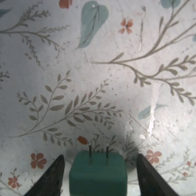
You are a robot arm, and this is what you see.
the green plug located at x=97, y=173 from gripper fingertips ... 1.8cm
